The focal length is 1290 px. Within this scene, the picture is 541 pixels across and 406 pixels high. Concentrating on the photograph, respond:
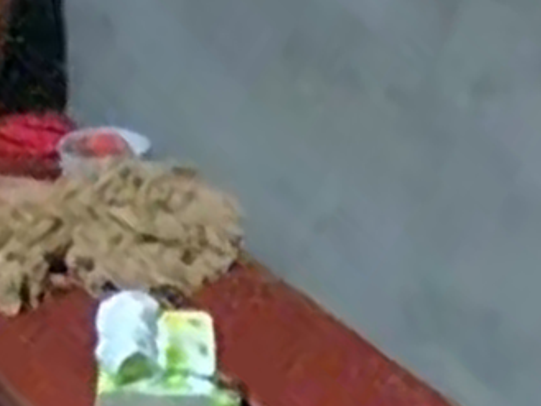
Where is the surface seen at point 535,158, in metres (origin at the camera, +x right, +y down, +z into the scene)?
(0.271, -0.046, 1.305)

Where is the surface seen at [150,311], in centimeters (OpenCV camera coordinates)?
(-10.1, 9.2, 109.0)

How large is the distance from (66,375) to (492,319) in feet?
1.52

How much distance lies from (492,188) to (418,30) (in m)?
0.21

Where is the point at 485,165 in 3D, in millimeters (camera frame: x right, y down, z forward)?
(235, -41, 1393)

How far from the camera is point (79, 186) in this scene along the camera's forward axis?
1.39 m

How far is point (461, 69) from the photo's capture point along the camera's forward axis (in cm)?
140.1

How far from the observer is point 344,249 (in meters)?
1.62

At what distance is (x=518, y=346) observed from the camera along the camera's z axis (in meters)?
1.35

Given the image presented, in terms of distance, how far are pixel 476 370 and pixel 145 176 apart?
423 millimetres

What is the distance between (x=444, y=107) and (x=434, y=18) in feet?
0.33

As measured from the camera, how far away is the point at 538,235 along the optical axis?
131.6 cm

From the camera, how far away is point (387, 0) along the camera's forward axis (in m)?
1.52

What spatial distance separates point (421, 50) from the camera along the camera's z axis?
1.46 m

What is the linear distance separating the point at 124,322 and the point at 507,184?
49.5 cm

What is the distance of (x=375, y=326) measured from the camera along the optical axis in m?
1.57

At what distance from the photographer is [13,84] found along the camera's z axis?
1.84 meters
